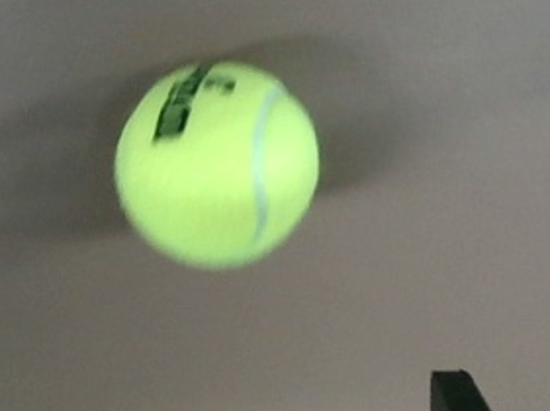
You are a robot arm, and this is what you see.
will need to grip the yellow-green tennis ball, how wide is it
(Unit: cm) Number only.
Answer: 7
